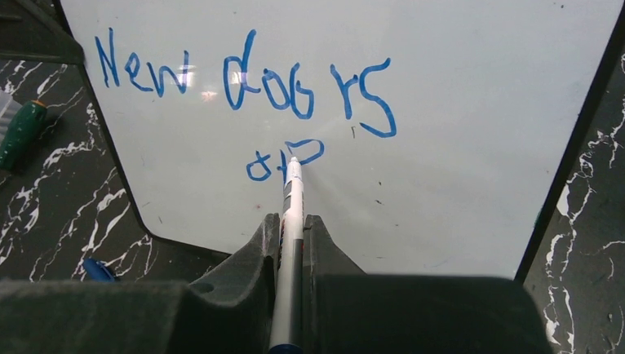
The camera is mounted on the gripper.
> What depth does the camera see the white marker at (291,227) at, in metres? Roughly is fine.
The camera is 0.13 metres from the white marker at (291,227).
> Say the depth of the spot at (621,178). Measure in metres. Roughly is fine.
About 0.28 metres.
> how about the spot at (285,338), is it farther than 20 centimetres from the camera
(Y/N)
N.
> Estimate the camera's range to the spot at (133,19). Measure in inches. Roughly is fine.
It's roughly 8 inches from the lens.
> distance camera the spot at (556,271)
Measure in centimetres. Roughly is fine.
26 centimetres, roughly.
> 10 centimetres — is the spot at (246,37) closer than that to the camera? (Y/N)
N.
